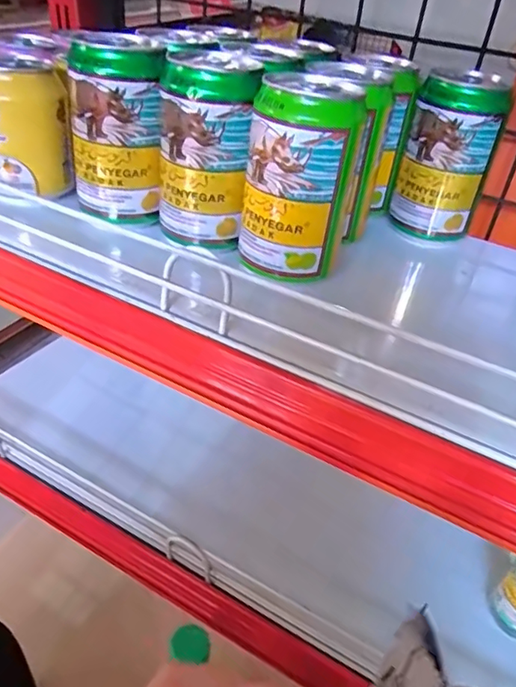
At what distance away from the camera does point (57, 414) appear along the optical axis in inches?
22.43

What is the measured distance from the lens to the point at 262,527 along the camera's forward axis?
0.468 metres

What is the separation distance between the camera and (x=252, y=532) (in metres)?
0.462

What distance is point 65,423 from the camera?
22.25 inches

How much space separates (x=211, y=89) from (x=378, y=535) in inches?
14.56

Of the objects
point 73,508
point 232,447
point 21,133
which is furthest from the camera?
point 232,447

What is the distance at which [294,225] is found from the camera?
1.016ft

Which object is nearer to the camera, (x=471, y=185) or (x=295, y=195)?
(x=295, y=195)

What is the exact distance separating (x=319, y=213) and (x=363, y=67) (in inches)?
4.95

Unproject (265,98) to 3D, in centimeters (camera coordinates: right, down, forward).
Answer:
(0.4, -13.4, 29.0)

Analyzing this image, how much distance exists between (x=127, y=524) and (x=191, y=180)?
30.2cm

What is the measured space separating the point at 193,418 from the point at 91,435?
10.8 cm

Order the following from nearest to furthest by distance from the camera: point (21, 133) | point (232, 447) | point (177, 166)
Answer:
point (177, 166)
point (21, 133)
point (232, 447)

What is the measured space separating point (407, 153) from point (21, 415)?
45.4 cm

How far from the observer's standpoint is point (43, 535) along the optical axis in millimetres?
728

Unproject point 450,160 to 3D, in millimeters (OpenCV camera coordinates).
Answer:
(134, -127, 369)

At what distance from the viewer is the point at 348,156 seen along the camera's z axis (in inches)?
11.60

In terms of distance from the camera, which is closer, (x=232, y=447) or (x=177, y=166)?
(x=177, y=166)

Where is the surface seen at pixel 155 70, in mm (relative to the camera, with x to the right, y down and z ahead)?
(-64, -171, 330)

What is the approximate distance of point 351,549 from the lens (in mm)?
449

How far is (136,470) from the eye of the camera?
53.1 centimetres

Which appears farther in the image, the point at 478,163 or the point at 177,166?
the point at 478,163
